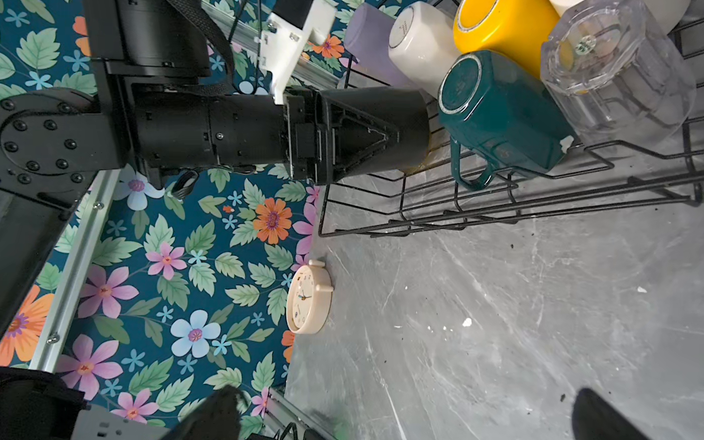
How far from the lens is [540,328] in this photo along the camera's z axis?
29.9cm

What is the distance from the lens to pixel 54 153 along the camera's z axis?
250mm

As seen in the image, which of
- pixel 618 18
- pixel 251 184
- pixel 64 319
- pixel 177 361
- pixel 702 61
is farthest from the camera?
pixel 251 184

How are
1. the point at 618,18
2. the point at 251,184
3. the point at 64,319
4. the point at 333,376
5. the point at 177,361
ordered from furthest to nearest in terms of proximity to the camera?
the point at 251,184, the point at 177,361, the point at 64,319, the point at 333,376, the point at 618,18

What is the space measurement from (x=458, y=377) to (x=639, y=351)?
0.601 feet

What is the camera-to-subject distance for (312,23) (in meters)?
0.279

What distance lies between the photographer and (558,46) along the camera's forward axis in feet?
0.710

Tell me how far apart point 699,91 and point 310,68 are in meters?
0.830

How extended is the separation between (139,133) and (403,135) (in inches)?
8.20

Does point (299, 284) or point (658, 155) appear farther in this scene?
point (299, 284)

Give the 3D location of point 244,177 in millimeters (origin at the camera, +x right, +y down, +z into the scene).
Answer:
(-244, -95, 837)

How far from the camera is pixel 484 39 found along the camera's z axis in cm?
27.7

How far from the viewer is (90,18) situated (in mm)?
250

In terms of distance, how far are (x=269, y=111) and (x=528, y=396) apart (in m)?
0.332

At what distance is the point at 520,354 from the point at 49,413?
16.49 inches

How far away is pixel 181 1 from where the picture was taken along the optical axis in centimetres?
25.6

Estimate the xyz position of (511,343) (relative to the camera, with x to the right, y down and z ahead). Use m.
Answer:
(0.161, 0.116, 0.320)

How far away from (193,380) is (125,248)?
11.00 inches

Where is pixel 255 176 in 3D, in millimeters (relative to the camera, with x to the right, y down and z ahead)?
(-222, -98, 849)

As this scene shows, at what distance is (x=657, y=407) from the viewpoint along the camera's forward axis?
0.702 ft

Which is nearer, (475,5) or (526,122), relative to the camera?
(526,122)

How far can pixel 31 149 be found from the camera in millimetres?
246
